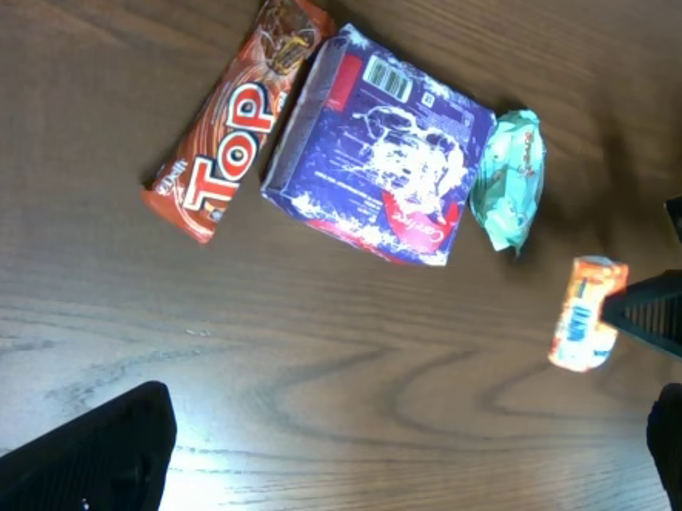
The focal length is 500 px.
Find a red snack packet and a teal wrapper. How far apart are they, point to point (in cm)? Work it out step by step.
Red snack packet: at (188, 194), depth ≈ 30.2 cm
Teal wrapper: at (507, 190), depth ≈ 38.2 cm
Difference across the image ≈ 20.8 cm
Depth difference = 38.2 - 30.2 = 8.0 cm
Distance = √(difference across the image² + depth difference²) = √(20.8² + 8.0²) = 22.3 cm
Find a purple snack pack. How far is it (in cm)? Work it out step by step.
Position in the image: (377, 157)
Edge pixels: (295, 110), (469, 187)
Size in pixels = √((469 - 295)² + (187 - 110)²) = 190 px
Actual size ≈ 12.6 cm
Depth = focal length × actual size / size in pixels = 500 × 12.6 / 190 = 33.2 cm
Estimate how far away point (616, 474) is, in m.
0.516
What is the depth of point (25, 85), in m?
0.281
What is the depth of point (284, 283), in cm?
35.2
